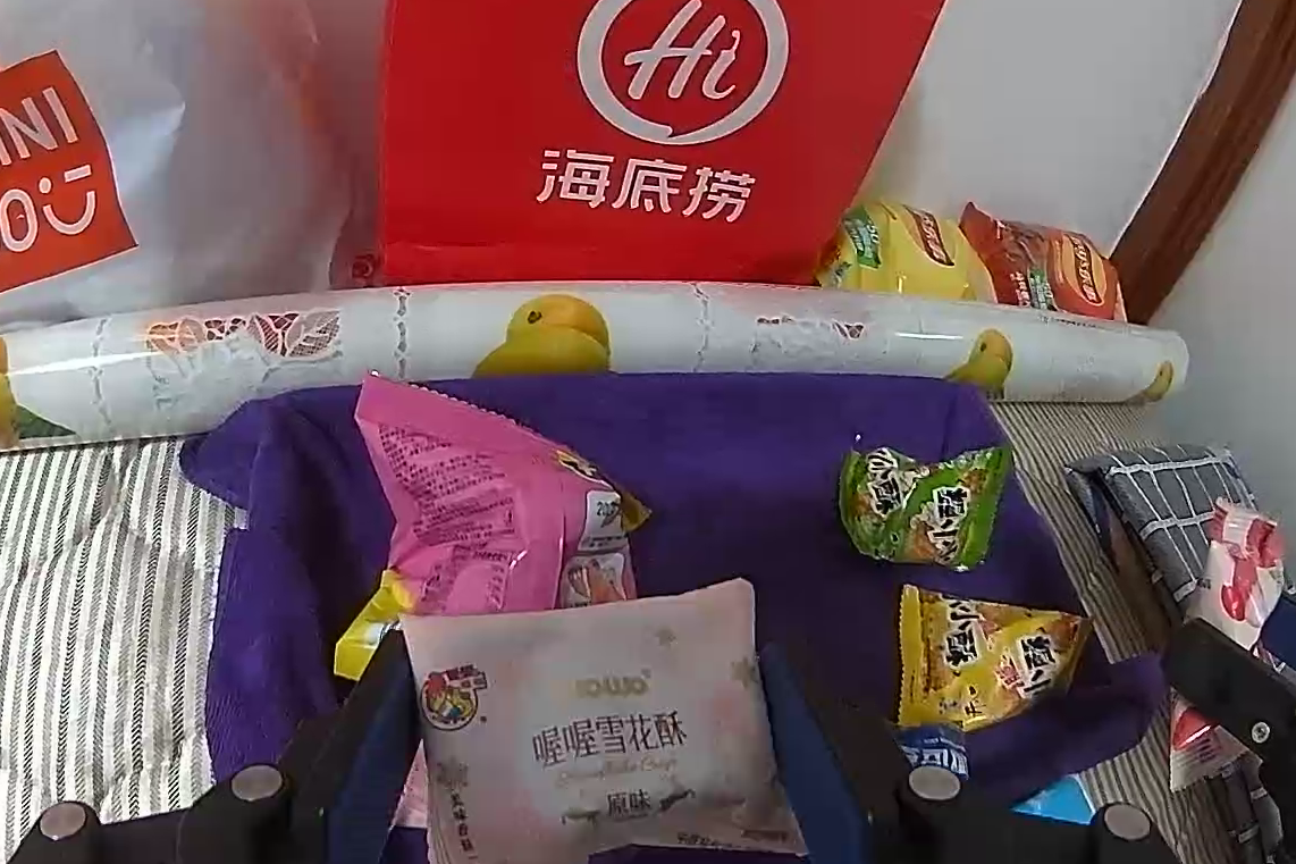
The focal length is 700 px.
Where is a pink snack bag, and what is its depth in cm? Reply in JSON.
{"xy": [490, 509], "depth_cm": 20.3}
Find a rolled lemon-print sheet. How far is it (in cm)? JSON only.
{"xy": [490, 352], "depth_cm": 25.9}
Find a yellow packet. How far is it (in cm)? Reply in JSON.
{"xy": [985, 656], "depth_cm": 23.4}
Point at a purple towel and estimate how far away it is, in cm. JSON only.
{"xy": [718, 454], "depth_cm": 30.3}
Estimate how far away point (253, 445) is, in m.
0.230
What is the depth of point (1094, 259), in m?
0.468
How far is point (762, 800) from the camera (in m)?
0.101
